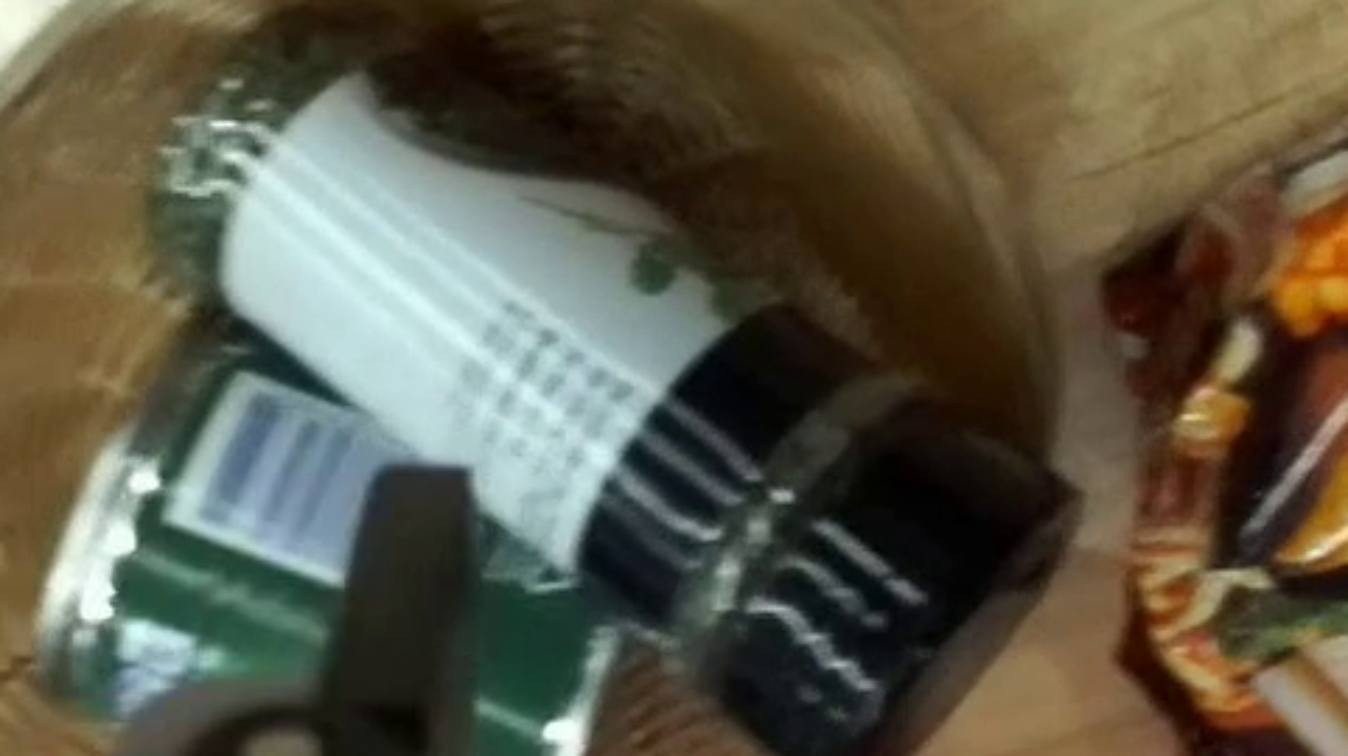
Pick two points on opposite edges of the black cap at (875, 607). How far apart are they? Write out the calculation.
True size ≈ 4.6 cm
Edges: (766, 745), (1006, 445)
Size in the image = √((1006 - 766)² + (745 - 445)²) = 384 px
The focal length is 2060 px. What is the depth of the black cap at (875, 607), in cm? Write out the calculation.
Depth = focal length · true size / size in the image = 2060 · 4.6 / 384 = 24.7 cm
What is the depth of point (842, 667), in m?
0.236
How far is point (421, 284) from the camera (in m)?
0.257
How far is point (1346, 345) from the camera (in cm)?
27.6
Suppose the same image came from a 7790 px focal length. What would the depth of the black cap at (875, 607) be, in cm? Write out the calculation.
Depth = focal length · true size / size in the image = 7790 · 4.6 / 384 = 93.3 cm
